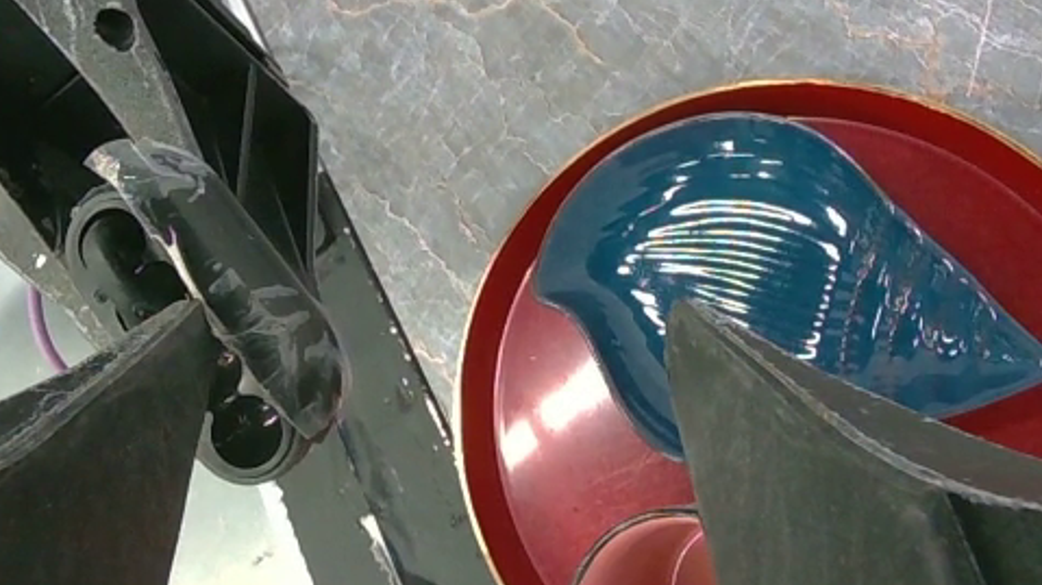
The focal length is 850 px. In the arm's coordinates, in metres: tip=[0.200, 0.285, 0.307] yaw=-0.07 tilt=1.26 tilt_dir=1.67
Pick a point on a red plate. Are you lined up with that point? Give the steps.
Red plate: at (553, 462)
Where the gripper would land if it went straight down: (747, 437)
Gap right in the image ≈ -0.096 m
Gap up in the image ≈ -0.008 m
Image right, in the arm's axes = (cos(yaw), sin(yaw)) = (cos(-0.07), sin(-0.07)) = (0.998, -0.070)
Image up, in the arm's axes = (-sin(yaw), cos(yaw)) = (0.070, 0.998)
Move = gap right × image right + gap up × image up = -0.096 × (0.998, -0.070) + (-0.008) × (0.070, 0.998) = (-0.096, -0.001) m
Goal = tip + move = (0.200, 0.285) + (-0.096, -0.001) = (0.104, 0.284) m
Length of the move = √((-0.096)² + (-0.001)²) = 0.096 m
Lined up (within 0.02 m)? 0.096 ≥ 0.02, so no
